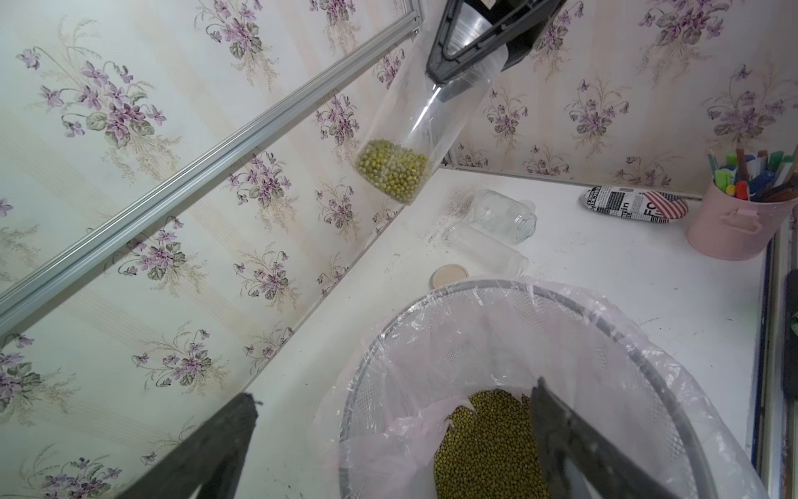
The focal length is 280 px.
**Need to align with the jar: what's my horizontal and vertical correction?
[1] right 1.6 centimeters, down 6.6 centimeters
[2] right 1.6 centimeters, up 6.6 centimeters**
2

**how much further does the gripper need to advance to be level with the jar
[1] 67.7 centimeters
[2] 33.2 centimeters
[3] 138.1 centimeters
[4] 16.3 centimeters**
4

